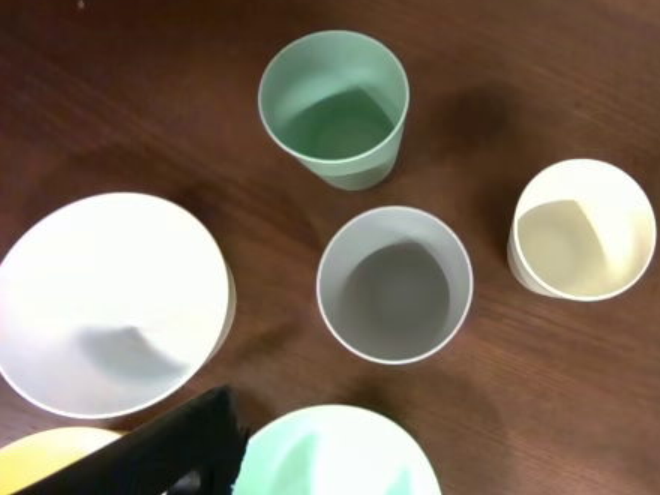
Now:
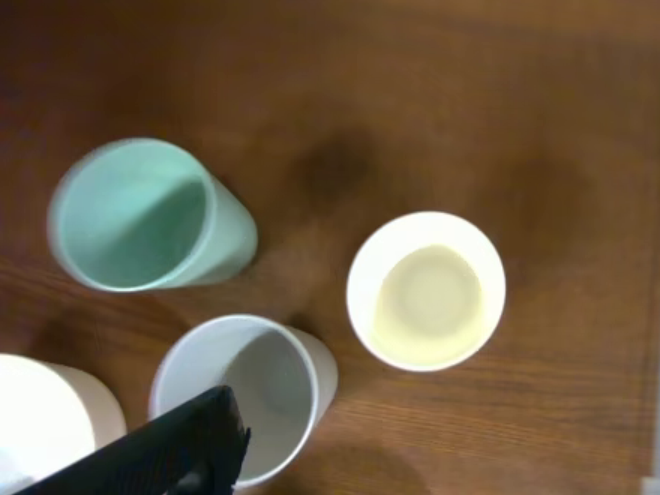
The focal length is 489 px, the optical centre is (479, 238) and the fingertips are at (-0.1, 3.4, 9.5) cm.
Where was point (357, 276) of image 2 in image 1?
[525, 203]
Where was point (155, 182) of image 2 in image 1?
[336, 78]
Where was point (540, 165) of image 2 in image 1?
out of view
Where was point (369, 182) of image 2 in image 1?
[506, 137]
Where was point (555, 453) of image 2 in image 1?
[629, 425]
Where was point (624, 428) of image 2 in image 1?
out of view
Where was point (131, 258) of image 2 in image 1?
[294, 141]
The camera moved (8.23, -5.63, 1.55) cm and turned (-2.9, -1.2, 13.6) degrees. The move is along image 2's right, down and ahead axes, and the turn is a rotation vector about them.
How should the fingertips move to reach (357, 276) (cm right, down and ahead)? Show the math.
Match in image 1: (525, 203)
Lens distortion: small
Corrected for the turn = (525, 203) rotated by (2.9, 1.2, -13.6) degrees = (523, 167)
Shift in x = 523 - 357 = 166 px
Pixels from centre = 523 - 479 = 44 px
Depth = (focal length * move right - pixels from centre * move ahead) / shift = (489 * 8.23 - 44 * 1.55) / 166 = (4024.47 - 68.2) / 166 = 3956.27 / 166 = 23.8 cm
Right of the camera = (x - centre x) * depth / focal length = (357 - 479) * 23.8 / 489 = -5.9 cm
Down from the camera = (y - centre y) * depth / focal length = (276 - 238) * 23.8 / 489 = 1.8 cm
From the fingertips = (right, down, depth) - fingertips = (-5.9, 1.8, 23.8) - (-0.1, 3.4, 9.5) = (-5.8, -1.6, 14.3) cm
Would closing now pinch that exact spot? no
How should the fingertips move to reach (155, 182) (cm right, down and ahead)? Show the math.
Match in image 1: (336, 78)
Lens distortion: small
Corrected for the turn = (336, 78) rotated by (2.9, 1.2, -13.6) degrees = (308, 89)
Shift in x = 308 - 155 = 153 px
Pixels from centre = 308 - 479 = -171 px
Depth = (focal length * move right - pixels from centre * move ahead) / shift = (489 * 8.23 - (-171) * 1.55) / 153 = (4024.47 - (-265.05)) / 153 = 4289.52 / 153 = 28.0 cm
Right of the camera ~ -18.8 cm
Down from the camera ~ -3.3 cm
From the fingertips = (right, down, depth) - fingertips = (-18.8, -3.3, 28.0) - (-0.1, 3.4, 9.5) = (-18.7, -6.7, 18.5) cm
Would closing now pinch that exact spot? no
